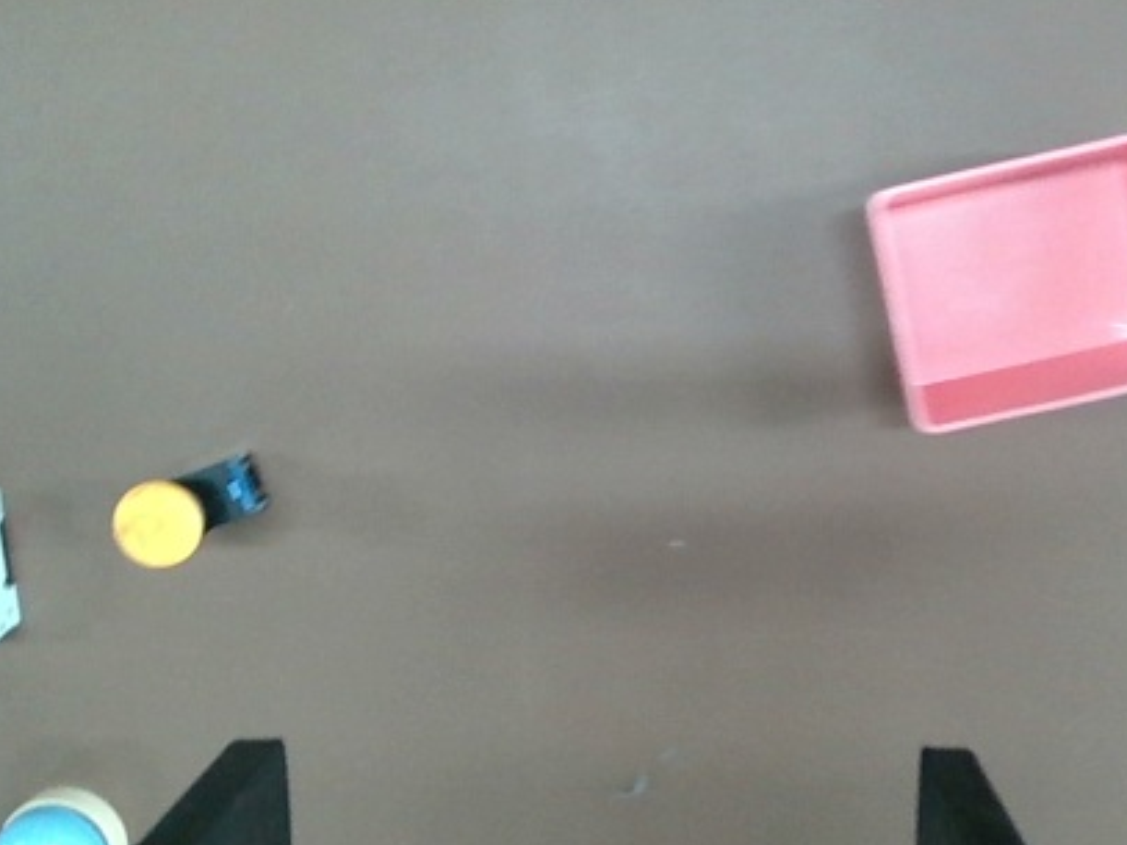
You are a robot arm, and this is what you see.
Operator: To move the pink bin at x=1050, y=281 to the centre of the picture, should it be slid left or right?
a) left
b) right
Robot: a
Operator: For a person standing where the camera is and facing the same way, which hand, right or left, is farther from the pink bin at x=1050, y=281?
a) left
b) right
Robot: a
